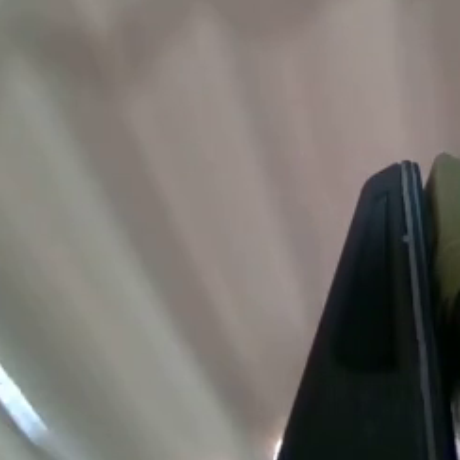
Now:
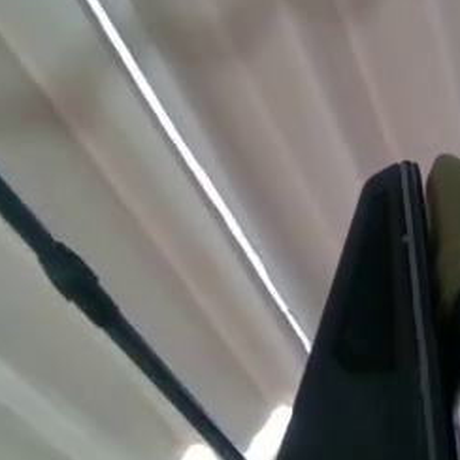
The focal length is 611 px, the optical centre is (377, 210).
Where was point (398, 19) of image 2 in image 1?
[182, 84]
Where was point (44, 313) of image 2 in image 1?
out of view
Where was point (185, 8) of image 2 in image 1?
out of view
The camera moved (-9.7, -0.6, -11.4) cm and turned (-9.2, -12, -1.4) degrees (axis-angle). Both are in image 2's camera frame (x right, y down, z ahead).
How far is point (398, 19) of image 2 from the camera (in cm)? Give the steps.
Same point in image 1: (182, 84)
Lens distortion: small
Corrected for the turn = (182, 84) rotated by (9.2, 12, 1.4) degrees = (315, -18)
Disparity in x = 315 − 398 = -83 px
Pixels from centre = 315 − 377 = -62 px
Depth = (focal length × move right − pixels from centre × move ahead) / disparity = (611 × (-9.7) − (-62) × (-11.4)) / (-83) = (-5926.7 − 706.8) / (-83) = -6633.5 / (-83) = 79.9 cm
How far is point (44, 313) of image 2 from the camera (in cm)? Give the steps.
Same point in image 1: out of view, so can't triangulate
Depth ≈ 87.0 cm
